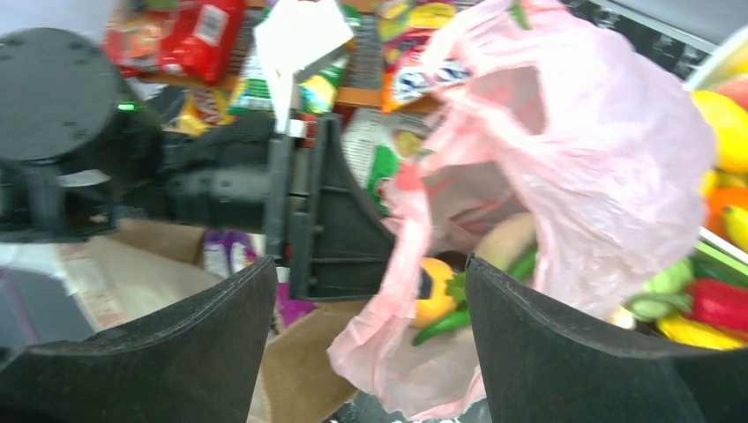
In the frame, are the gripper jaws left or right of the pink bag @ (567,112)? left
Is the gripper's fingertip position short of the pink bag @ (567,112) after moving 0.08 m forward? yes
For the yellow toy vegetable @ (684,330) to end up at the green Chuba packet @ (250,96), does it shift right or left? left
